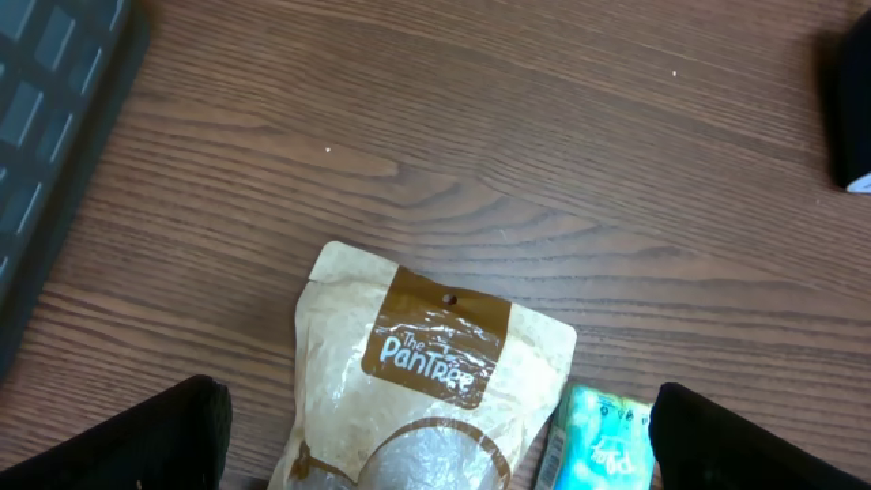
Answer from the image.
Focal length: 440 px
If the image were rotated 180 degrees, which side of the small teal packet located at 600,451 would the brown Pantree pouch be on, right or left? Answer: Right.
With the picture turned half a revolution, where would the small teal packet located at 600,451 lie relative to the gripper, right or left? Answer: Left.
